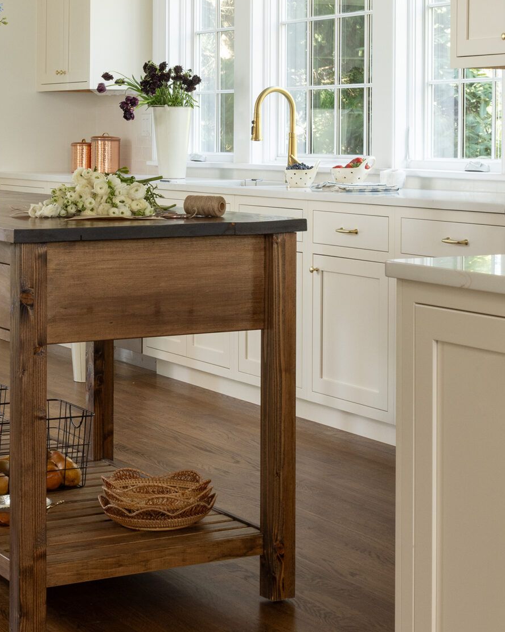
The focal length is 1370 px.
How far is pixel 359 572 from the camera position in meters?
3.46

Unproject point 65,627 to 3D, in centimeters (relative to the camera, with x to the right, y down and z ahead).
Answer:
(-41, 69, 313)

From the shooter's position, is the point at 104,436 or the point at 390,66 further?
the point at 390,66

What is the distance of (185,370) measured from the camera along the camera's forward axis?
20.6ft

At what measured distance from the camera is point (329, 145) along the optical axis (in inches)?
244

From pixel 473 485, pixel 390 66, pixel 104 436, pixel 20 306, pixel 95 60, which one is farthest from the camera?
pixel 95 60

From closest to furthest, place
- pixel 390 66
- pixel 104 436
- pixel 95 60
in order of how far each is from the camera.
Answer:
pixel 104 436
pixel 390 66
pixel 95 60

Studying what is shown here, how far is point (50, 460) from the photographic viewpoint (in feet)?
12.2

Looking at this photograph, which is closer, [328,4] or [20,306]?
[20,306]

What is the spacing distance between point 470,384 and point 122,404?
11.8 ft

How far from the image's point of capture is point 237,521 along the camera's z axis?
3.40 meters

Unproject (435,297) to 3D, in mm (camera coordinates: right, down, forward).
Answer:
(295, -30, 2201)

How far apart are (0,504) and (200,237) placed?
92 cm

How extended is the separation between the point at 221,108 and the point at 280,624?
4.33 m

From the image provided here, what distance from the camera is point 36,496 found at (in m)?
2.99

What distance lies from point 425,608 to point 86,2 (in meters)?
5.59

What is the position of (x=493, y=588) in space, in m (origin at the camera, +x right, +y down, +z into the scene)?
(0.37, 0.41, 2.12)

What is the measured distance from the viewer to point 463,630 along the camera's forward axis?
2.20 metres

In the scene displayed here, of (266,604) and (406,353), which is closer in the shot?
(406,353)

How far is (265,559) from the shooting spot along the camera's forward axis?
326cm

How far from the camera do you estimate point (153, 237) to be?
3.01 meters

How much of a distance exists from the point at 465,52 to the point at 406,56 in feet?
2.99

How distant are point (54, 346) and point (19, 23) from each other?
6.43 feet
